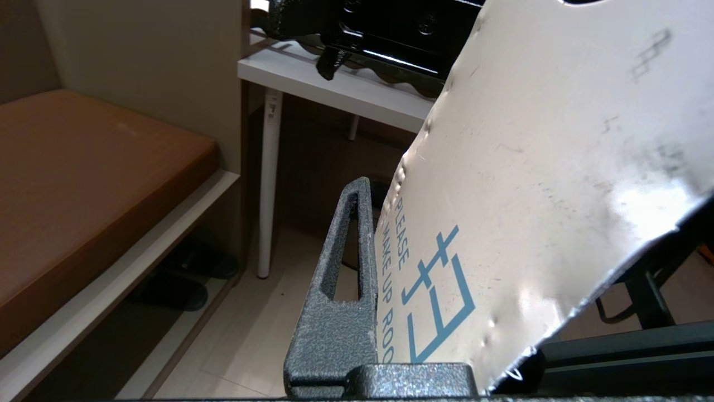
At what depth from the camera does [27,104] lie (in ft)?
2.731

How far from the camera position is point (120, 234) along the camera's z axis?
25.68 inches

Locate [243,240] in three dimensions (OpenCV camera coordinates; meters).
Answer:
(-0.344, 0.104, 1.120)

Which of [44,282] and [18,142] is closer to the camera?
[44,282]

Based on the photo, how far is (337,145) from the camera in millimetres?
1971

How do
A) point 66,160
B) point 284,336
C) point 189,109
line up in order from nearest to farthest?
point 66,160
point 189,109
point 284,336

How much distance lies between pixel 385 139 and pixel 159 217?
1594 mm

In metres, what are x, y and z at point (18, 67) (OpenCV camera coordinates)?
(-0.758, -0.314, 0.819)

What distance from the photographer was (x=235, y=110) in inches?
32.90

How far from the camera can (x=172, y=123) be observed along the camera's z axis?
90.3cm

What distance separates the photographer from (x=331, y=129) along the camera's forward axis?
2.073 meters

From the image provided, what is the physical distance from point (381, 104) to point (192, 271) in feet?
2.470

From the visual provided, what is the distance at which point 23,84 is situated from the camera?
842 millimetres

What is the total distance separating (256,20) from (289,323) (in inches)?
32.95

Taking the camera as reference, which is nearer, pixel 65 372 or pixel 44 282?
pixel 44 282

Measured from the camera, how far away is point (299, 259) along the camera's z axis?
132.2cm

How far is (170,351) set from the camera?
0.921m

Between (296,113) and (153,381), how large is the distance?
1551mm

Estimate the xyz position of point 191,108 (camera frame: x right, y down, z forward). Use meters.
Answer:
(-0.389, -0.232, 0.863)

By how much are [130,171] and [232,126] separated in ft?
0.786

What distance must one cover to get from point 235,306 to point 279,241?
0.312 meters

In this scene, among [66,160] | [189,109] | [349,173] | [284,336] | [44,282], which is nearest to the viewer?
[44,282]
